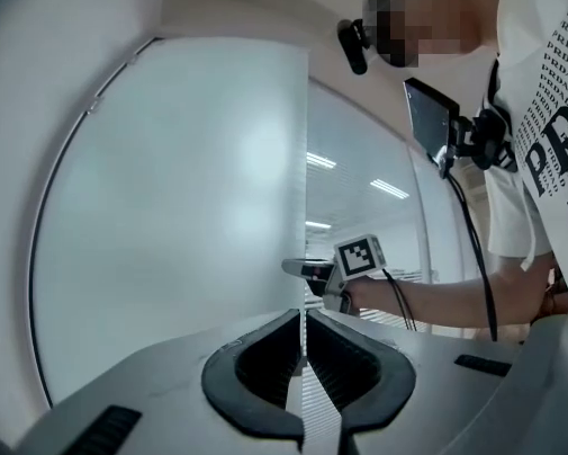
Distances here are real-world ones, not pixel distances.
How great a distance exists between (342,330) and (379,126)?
1649mm

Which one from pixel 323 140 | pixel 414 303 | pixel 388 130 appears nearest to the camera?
pixel 414 303

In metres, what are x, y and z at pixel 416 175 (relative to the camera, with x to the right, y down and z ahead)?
(1.248, -0.502, 1.299)

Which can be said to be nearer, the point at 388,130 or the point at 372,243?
the point at 372,243

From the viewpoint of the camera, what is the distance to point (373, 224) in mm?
936

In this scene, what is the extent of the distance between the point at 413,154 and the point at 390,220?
0.975 m

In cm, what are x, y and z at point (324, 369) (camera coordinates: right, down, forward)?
(2.1, 8.1, 7.8)

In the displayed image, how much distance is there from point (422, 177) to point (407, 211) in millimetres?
605

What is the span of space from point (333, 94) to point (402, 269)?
135.8 centimetres

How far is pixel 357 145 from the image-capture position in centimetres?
101.9

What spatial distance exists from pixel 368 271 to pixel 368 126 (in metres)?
1.338

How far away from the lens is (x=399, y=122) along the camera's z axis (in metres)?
1.290

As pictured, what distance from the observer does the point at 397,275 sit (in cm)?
94.9

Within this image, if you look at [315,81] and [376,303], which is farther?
[315,81]

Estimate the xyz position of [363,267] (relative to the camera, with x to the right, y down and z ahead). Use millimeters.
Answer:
(130, 66, 256)

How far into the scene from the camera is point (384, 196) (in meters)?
1.029

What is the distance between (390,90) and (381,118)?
0.531 metres

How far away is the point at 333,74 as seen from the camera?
101.9 cm

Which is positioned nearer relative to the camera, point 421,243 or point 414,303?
point 414,303

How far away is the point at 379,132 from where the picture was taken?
117.6 centimetres

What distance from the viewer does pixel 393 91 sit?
1.272 m

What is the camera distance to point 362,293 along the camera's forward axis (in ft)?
0.915

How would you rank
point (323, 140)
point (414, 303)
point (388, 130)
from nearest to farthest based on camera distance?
point (414, 303) < point (323, 140) < point (388, 130)
